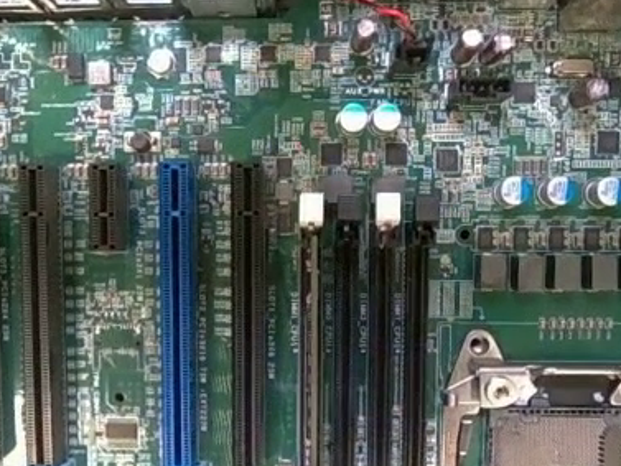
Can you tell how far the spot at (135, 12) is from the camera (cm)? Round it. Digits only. 19
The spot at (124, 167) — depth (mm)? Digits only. 190
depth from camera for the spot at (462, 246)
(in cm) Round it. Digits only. 19
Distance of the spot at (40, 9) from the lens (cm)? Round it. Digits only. 19
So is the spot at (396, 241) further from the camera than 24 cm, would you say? No
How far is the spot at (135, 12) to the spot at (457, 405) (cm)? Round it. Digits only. 15
